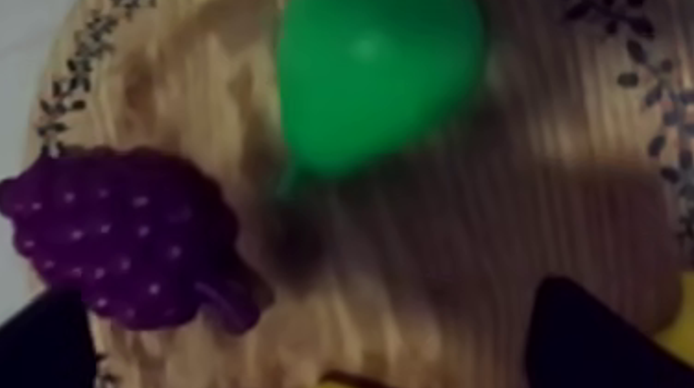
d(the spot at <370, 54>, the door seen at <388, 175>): Door not visible
lens-to-spot at <23, 56> distance: 32.4cm
the spot at <550, 242> camera depth: 23.8cm
greater camera distance (the pear, the spot at <285, 169>): The spot at <285, 169>
board (x, y): <567, 169>
